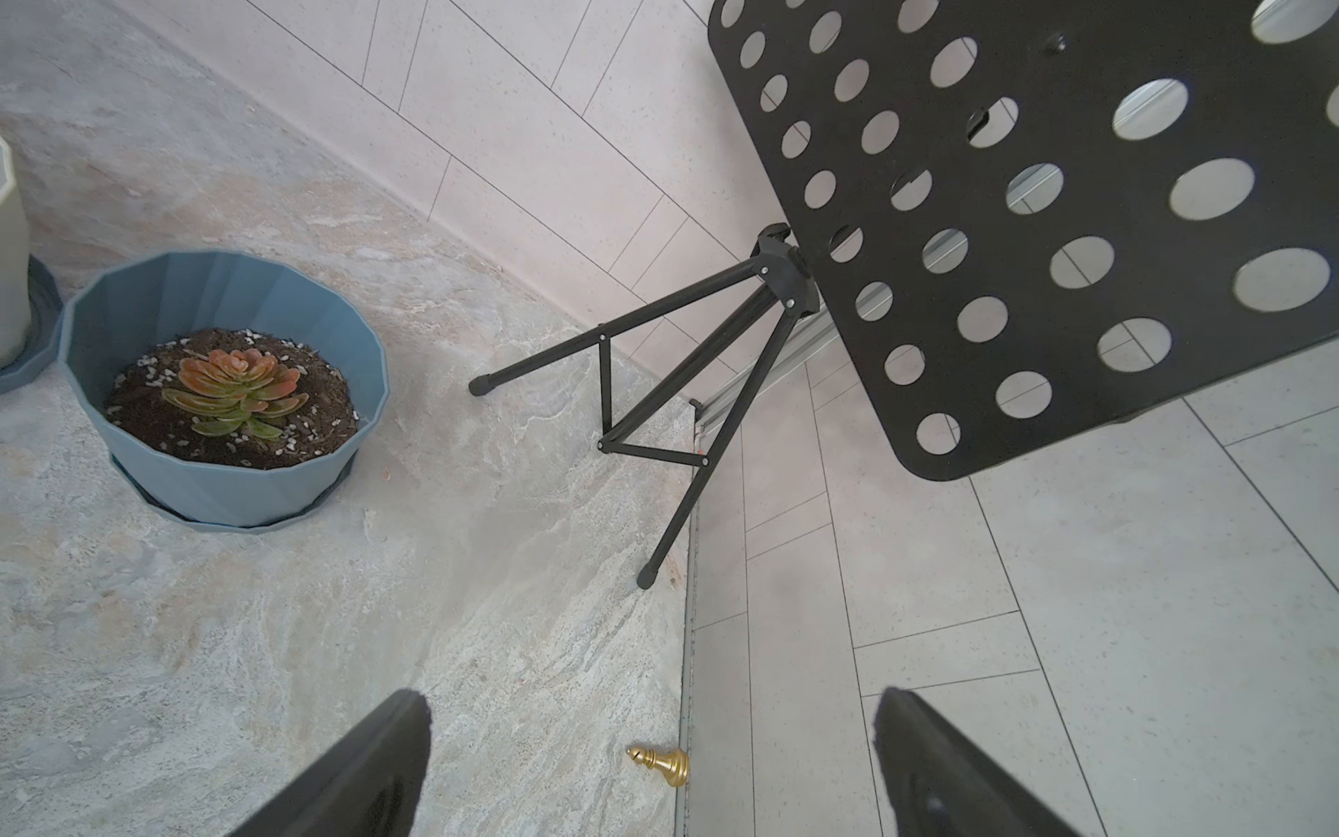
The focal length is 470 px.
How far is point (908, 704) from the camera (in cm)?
8.5
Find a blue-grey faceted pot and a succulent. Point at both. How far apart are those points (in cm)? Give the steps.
Blue-grey faceted pot: pixel (160, 298), depth ≈ 27.5 cm
Succulent: pixel (244, 381), depth ≈ 28.6 cm
Offset across the image ≈ 5.9 cm
Depth offset = 28.6 - 27.5 = 1.1 cm
Distance = √(offset across the image² + depth offset²) = √(5.9² + 1.1²) = 6.0 cm
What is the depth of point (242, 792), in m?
0.28
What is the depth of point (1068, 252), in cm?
22.9
